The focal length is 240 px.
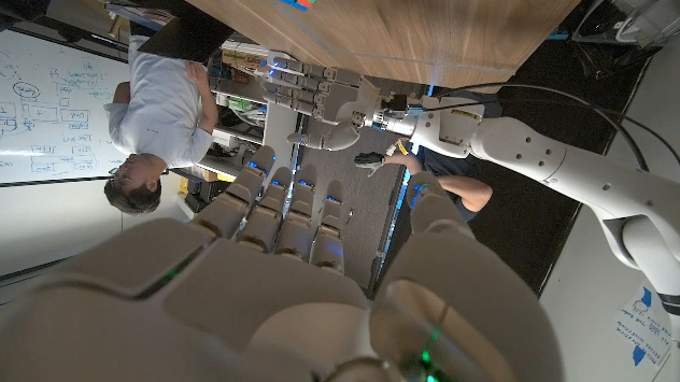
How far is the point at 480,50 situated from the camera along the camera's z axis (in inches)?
18.34

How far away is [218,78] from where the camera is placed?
1.973 m

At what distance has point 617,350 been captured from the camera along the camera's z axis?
1.270 metres

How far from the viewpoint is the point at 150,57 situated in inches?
43.73

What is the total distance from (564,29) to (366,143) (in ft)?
4.467

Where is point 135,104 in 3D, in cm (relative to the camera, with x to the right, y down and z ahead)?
(-98.0, -37.8, 113.4)

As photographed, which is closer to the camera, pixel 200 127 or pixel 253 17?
pixel 253 17

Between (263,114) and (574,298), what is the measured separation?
2499 millimetres

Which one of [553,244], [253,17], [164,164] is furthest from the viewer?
[553,244]

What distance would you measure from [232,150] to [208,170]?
269 millimetres

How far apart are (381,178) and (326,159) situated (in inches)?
20.88

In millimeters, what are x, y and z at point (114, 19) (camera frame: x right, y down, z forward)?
(-1288, -901, 1366)

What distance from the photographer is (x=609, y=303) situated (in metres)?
1.363

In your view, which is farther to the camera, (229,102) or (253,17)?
(229,102)

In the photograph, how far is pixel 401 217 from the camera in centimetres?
211.9

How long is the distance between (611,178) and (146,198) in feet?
4.962

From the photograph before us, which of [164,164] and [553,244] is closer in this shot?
[164,164]

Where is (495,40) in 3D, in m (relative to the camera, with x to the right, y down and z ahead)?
(0.264, -0.237, 0.417)

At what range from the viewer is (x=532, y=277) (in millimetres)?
1901

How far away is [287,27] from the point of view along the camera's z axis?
56.8 centimetres

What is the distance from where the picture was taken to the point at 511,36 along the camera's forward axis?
1.290 ft

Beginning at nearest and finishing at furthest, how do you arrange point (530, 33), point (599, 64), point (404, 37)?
point (530, 33) → point (404, 37) → point (599, 64)

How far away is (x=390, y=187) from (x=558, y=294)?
139.4 centimetres
